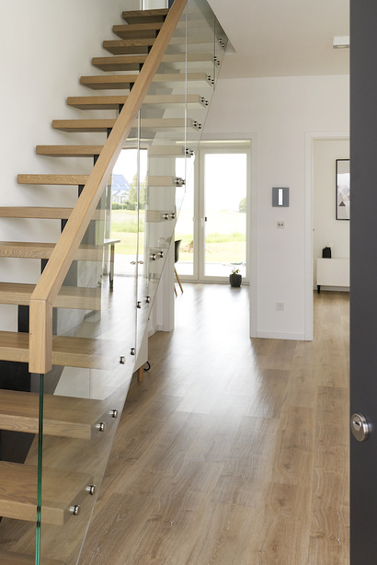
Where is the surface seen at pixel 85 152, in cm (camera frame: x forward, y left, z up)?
(395, 64, 79)

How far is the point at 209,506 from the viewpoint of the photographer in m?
3.01

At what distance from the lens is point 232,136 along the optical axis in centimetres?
690

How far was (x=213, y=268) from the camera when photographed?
11.7m

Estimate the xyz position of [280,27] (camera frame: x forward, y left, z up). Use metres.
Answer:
(4.99, -0.69, 1.93)

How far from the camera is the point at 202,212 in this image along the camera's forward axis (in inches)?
451

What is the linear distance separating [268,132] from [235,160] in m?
4.51

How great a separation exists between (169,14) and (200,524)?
9.62 ft

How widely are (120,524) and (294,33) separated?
13.0ft

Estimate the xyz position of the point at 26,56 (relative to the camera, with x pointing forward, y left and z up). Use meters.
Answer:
(4.01, 1.01, 1.40)

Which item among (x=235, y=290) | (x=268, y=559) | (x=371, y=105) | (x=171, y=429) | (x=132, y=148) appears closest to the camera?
(x=371, y=105)

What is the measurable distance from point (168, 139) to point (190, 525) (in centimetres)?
223

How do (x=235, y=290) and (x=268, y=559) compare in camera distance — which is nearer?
(x=268, y=559)

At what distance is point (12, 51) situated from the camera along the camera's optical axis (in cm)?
383

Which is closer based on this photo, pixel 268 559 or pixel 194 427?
pixel 268 559

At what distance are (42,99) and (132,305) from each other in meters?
1.86

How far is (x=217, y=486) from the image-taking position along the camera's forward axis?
10.6ft

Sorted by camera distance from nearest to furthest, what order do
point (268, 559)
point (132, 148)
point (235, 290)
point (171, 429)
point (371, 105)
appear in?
point (371, 105) → point (268, 559) → point (132, 148) → point (171, 429) → point (235, 290)

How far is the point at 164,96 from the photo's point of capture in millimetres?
3799

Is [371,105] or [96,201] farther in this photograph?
[96,201]

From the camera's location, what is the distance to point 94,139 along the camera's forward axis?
5093 millimetres

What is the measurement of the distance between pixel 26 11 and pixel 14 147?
883 millimetres

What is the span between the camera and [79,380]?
2.23 m
